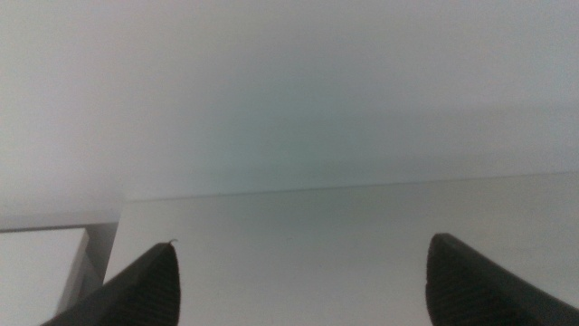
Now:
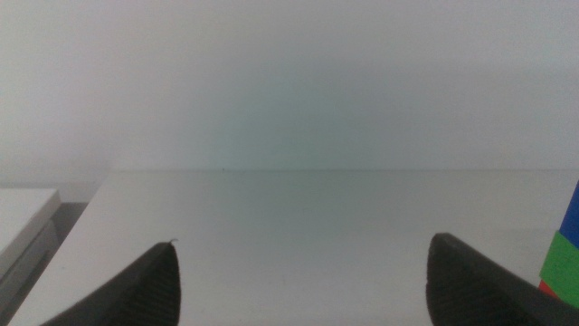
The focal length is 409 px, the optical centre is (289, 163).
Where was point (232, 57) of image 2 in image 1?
[227, 119]
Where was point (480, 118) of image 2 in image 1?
[447, 145]
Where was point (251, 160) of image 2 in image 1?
[250, 189]
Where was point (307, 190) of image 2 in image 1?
[297, 219]
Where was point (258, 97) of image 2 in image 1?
[252, 145]
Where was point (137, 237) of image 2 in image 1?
hidden
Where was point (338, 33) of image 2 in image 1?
[319, 94]
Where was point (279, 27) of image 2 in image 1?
[266, 95]
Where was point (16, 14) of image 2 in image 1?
[35, 103]
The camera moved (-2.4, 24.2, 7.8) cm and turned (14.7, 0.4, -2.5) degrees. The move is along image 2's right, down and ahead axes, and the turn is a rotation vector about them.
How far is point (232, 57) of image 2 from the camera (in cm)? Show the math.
Match in image 1: (227, 119)
Lens distortion: small
Without the rotation = (227, 119) rotated by (-14.7, -0.4, 2.5) degrees = (223, 222)
Disparity in y = 222 − 57 = 165 px
Pixels from centre = 222 − 163 = 59 px
Depth = (focal length × move down − pixels from centre × move ahead) / disparity = (409 × 24.2 − 59 × 7.8) / 165 = (9897.8 − 460.2) / 165 = 9437.6 / 165 = 57.2 cm
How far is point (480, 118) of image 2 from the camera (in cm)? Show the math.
Match in image 1: (447, 145)
Lens distortion: small
Without the rotation = (447, 145) rotated by (-14.7, -0.4, 2.5) degrees = (446, 258)
Disparity in y = 258 − 118 = 140 px
Pixels from centre = 258 − 163 = 95 px
Depth = (focal length × move down − pixels from centre × move ahead) / disparity = (409 × 24.2 − 95 × 7.8) / 140 = (9897.8 − 741) / 140 = 9156.8 / 140 = 65.4 cm
